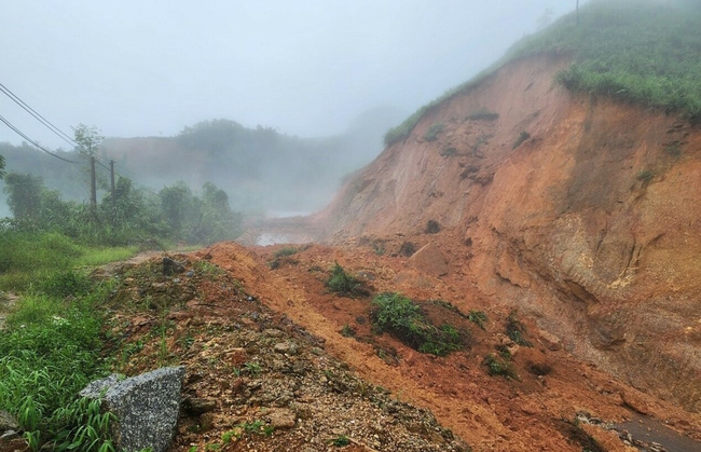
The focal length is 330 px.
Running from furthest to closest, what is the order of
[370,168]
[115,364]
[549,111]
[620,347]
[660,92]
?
[370,168] > [549,111] > [660,92] > [620,347] > [115,364]

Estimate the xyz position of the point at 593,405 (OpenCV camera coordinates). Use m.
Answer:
(4.28, 3.15, 5.88)

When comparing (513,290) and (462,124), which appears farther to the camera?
(462,124)

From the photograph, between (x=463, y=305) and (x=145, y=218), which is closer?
(x=463, y=305)

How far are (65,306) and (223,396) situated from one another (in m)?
4.21

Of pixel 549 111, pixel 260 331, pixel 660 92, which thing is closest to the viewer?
pixel 260 331

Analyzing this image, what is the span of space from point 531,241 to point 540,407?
5294 mm

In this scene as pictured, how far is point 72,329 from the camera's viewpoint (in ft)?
14.4

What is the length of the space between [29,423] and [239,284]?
5327mm

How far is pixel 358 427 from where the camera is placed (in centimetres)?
345

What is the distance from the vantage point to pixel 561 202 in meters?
9.68

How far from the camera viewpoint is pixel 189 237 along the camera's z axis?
981 inches

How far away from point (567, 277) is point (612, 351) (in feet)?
6.15

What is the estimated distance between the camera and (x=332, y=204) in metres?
31.5

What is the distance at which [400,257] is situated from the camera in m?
12.9

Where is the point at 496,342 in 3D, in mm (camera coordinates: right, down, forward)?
(3191, 2543, 7293)

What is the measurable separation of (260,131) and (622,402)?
77847 millimetres

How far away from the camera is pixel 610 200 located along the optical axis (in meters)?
8.61

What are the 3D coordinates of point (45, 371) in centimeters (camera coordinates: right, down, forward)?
(-301, 144, 330)

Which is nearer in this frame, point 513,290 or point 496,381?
point 496,381

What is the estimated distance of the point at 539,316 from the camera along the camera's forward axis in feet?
28.1

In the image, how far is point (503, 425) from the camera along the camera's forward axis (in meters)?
4.86

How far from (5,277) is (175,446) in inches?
295
